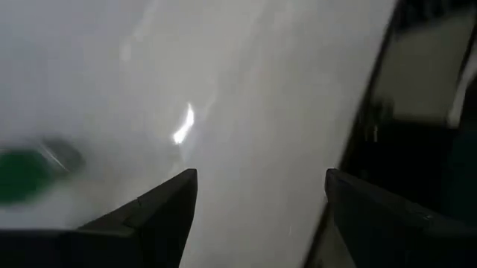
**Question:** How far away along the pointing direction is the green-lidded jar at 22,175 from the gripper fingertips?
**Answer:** ~5.6 cm

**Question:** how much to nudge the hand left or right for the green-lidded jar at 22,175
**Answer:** 16.8 cm to the left

